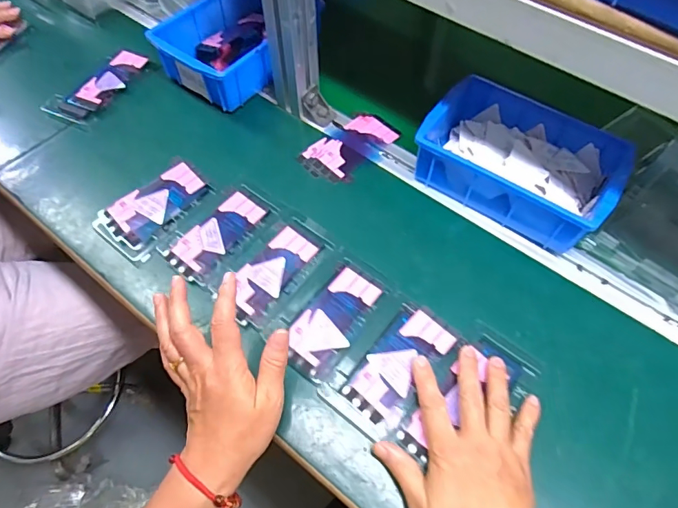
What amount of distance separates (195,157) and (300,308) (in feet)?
0.757

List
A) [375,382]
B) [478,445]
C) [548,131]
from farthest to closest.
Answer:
1. [548,131]
2. [375,382]
3. [478,445]

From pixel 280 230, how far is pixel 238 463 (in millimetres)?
233

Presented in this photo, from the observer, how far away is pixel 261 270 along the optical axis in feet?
1.521

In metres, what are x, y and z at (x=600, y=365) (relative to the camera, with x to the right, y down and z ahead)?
(0.239, 0.102, 0.417)

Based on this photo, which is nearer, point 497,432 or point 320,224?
point 497,432

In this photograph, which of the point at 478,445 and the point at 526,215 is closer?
the point at 478,445

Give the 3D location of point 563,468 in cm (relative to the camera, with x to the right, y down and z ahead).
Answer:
(18.7, 17.8, 37.9)

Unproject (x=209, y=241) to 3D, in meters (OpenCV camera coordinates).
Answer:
(-0.136, -0.013, 0.478)

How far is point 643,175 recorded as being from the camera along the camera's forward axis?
496mm

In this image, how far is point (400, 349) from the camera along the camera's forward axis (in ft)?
1.389

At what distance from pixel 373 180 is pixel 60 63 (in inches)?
19.57

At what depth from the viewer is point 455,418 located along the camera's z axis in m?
0.385

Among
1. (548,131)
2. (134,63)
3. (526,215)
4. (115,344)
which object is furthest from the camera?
(115,344)

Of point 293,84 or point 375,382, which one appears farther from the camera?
point 293,84

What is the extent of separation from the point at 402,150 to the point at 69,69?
19.65 inches

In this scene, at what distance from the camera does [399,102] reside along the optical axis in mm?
864

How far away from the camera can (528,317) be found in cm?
45.0

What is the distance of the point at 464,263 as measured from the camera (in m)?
0.482

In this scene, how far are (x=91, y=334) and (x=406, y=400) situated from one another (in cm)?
46.5

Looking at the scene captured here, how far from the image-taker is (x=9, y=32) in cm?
64.3

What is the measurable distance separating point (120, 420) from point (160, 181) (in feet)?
2.575

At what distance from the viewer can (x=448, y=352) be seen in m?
0.418
